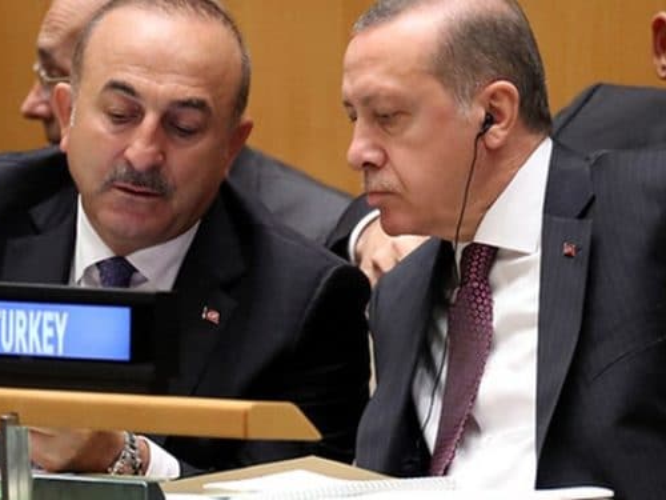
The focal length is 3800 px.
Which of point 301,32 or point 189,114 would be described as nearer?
point 189,114

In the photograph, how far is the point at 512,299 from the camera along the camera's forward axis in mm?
5185

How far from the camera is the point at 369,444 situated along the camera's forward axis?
17.6 ft

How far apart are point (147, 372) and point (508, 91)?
2004mm

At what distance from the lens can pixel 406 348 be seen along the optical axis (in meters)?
5.39

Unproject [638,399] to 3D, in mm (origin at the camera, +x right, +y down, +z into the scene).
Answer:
(390, 190, 4836)

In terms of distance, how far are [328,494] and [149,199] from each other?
6.25ft

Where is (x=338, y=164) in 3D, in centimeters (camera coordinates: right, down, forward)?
(2, -22, 958)

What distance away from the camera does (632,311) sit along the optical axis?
4914 mm

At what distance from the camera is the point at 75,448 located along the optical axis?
4.41 metres

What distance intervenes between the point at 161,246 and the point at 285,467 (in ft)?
5.22

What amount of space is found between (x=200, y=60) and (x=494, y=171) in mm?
739

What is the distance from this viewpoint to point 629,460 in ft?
15.8

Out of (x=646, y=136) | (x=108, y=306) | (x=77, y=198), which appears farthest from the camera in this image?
(x=646, y=136)

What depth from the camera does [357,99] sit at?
17.2 feet

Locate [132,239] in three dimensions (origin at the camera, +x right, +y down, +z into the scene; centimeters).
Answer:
(-31, -2, 595)

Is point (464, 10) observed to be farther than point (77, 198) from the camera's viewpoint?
No

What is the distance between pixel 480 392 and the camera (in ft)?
16.9

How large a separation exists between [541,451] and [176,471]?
532 mm

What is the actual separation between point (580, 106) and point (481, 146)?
8.50ft

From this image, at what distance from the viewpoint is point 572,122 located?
7.74 metres

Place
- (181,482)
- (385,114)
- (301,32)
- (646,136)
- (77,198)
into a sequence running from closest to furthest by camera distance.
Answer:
1. (181,482)
2. (385,114)
3. (77,198)
4. (646,136)
5. (301,32)

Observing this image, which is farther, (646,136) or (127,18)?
(646,136)
